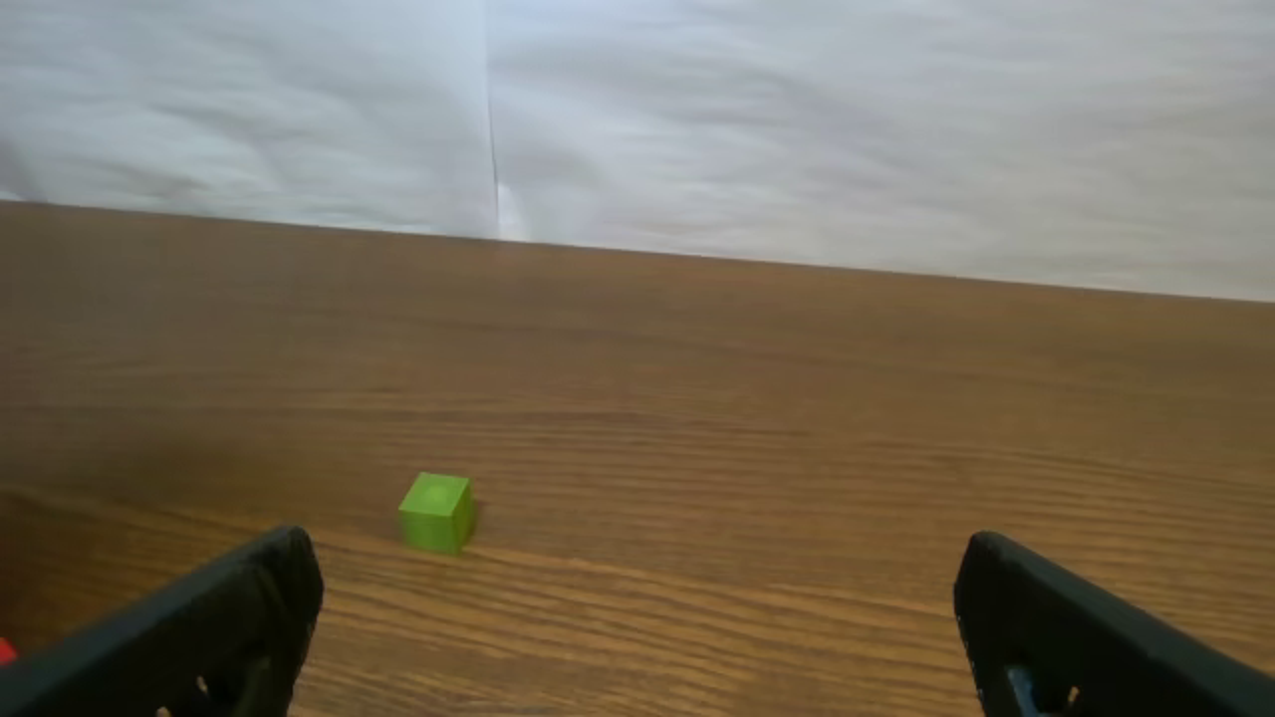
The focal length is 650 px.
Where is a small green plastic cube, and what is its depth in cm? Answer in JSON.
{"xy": [435, 508], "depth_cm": 30.5}
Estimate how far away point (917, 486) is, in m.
0.36
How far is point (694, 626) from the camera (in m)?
0.28
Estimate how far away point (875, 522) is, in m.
0.34
